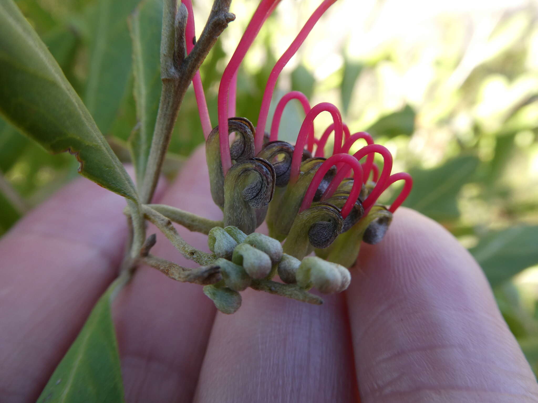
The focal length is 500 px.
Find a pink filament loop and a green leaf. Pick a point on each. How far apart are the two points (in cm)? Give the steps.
Pink filament loop: pixel (304, 131), depth ≈ 5.8 cm
Green leaf: pixel (440, 187), depth ≈ 11.1 cm
Offset in the image plane ≈ 3.4 cm
Depth offset = 11.1 - 5.8 = 5.3 cm
Distance = √(offset in the image plane² + depth offset²) = √(3.4² + 5.3²) = 6.3 cm
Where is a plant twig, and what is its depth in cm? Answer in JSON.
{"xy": [183, 271], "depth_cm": 5.1}
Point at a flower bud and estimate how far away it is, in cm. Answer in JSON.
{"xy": [322, 275], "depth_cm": 4.7}
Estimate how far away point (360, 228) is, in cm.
6.3
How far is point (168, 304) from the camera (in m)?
0.087
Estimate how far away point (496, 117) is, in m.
0.139
